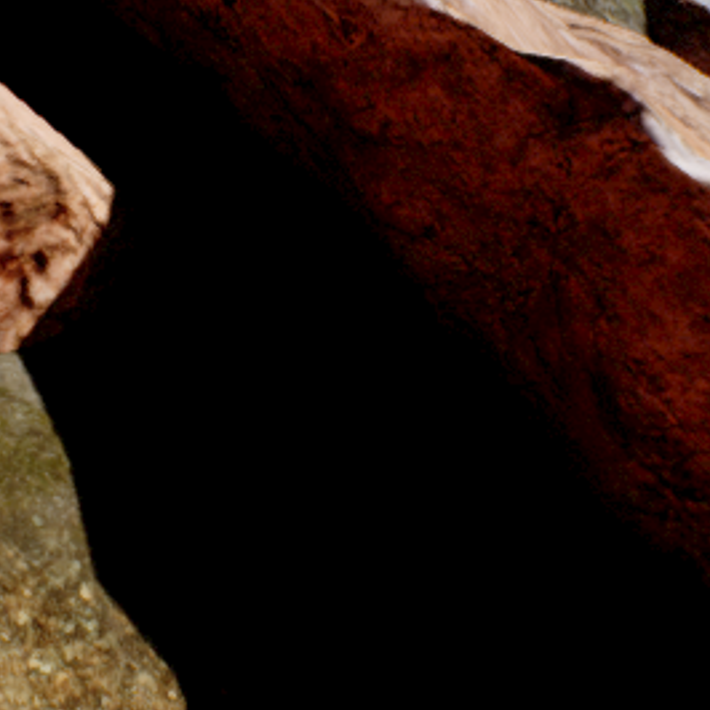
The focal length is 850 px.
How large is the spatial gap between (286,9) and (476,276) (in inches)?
275

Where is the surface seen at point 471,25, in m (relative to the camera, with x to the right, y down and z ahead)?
(2.11, -6.13, 15.32)

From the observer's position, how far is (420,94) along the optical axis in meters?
16.6

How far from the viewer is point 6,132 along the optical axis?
12.5 meters

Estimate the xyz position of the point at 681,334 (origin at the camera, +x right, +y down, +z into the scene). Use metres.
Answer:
(5.41, -0.44, 14.87)

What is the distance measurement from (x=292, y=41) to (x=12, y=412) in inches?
399

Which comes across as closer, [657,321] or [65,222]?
[65,222]

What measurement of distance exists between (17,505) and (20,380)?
2.06 metres

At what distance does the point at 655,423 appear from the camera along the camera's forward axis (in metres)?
16.0

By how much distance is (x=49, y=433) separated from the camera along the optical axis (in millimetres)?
12017

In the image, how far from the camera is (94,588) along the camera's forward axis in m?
11.0

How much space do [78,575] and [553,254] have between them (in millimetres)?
10480

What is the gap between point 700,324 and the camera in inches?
574

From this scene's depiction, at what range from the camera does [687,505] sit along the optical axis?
16.7 m

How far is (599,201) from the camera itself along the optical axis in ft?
50.0

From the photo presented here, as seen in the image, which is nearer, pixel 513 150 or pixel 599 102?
pixel 599 102

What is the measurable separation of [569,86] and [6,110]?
9.65 meters

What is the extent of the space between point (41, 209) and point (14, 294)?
1397 mm

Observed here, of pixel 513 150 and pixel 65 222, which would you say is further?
pixel 513 150

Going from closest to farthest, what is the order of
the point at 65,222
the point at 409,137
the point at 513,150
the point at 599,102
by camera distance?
1. the point at 65,222
2. the point at 599,102
3. the point at 513,150
4. the point at 409,137

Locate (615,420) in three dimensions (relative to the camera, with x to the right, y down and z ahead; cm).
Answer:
(486, 111, 1692)

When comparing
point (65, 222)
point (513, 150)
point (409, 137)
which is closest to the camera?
point (65, 222)

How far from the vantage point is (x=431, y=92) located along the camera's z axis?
1649 cm
